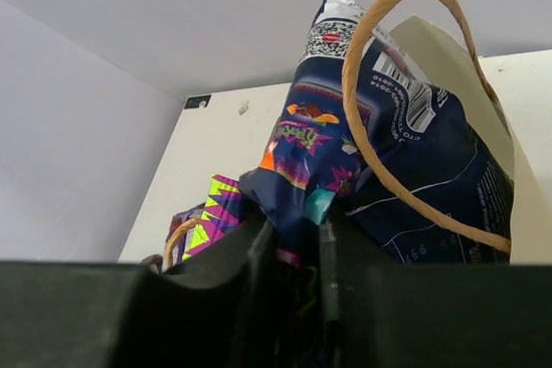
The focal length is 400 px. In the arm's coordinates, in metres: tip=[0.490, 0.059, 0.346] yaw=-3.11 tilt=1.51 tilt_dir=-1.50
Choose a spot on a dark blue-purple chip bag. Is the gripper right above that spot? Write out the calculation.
Dark blue-purple chip bag: at (312, 168)
Going straight down, the gripper lands at: (523, 332)
Error right in the picture ≈ 0.025 m (measured parallel to the ground, though from here the point appears left of the landing spot)
Error up in the picture ≈ -0.010 m (measured parallel to the ground, though from here the point appears above the landing spot)
Picture right, in the arm's axes = (cos(yaw), sin(yaw)) = (cos(-3.11), sin(-3.11)) = (-1.000, -0.032)
Picture up, in the arm's axes = (-sin(yaw), cos(yaw)) = (0.032, -1.000)
Move = error right × picture right + error up × picture up = 0.025 × (-1.000, -0.032) + (-0.010) × (0.032, -1.000) = (-0.025, 0.009) m
New position = tip + move = (0.490, 0.059) + (-0.025, 0.009) = (0.465, 0.068) m
Distance to move = √((-0.025)² + 0.009²) = 0.027 m
Lined up (within 0.02 m)? 0.027 ≥ 0.02, so no
